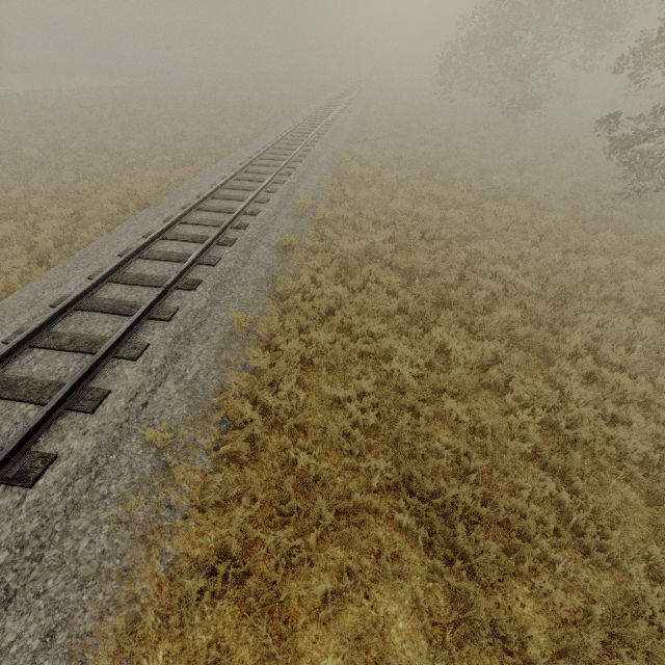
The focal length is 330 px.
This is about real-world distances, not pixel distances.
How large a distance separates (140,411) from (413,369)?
4.44 m

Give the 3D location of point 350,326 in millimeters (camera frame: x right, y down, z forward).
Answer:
(412, -129, 7531)

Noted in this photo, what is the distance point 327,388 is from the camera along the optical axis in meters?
5.93

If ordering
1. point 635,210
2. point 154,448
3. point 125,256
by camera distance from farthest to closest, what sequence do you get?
point 635,210, point 125,256, point 154,448

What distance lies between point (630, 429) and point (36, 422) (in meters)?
8.39

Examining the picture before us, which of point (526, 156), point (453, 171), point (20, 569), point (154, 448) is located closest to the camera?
point (20, 569)

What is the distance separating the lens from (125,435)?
4.75m

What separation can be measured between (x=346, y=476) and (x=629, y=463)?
4.30m

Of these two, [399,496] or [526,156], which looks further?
[526,156]

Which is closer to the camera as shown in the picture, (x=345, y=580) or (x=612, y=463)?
(x=345, y=580)

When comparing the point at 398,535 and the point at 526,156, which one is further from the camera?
the point at 526,156

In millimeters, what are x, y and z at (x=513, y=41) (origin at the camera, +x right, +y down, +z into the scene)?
(11281, -18134, 20688)

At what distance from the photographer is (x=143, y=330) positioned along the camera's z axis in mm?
6227

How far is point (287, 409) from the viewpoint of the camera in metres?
5.84

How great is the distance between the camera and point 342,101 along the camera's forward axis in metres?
32.5

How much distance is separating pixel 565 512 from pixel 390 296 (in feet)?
16.7

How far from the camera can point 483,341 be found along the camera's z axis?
7.39 m

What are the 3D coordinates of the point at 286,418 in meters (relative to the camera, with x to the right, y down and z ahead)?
(-0.76, 1.40, 5.44)

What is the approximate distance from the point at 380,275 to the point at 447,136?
20.2m

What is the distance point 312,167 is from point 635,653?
16.6m

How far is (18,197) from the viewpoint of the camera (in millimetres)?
11836

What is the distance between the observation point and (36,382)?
5.16 metres

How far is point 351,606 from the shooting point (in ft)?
12.5
